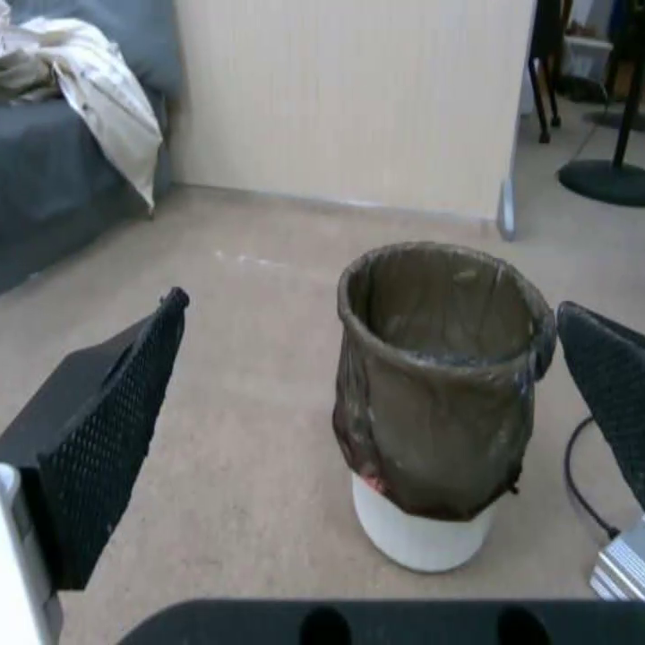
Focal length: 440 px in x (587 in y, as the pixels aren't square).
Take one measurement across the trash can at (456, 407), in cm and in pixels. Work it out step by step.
Real size: about 23.5 cm
Opposite edges: (335, 403), (533, 411)
Apparent size = sqrt((533 - 335)^2 + (411 - 403)^2) = 198 px
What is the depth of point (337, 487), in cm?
65.8
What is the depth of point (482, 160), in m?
1.44
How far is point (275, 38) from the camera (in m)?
1.45
